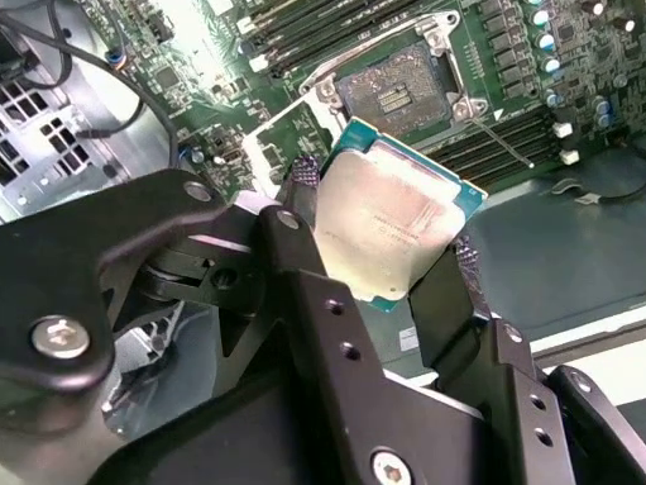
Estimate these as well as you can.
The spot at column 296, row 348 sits 0.080 meters from the camera.
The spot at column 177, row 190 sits 0.102 meters from the camera.
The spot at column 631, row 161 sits 0.305 meters from the camera.
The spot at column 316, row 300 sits 0.085 meters from the camera.
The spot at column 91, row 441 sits 0.063 meters from the camera.
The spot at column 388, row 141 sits 0.139 meters from the camera.
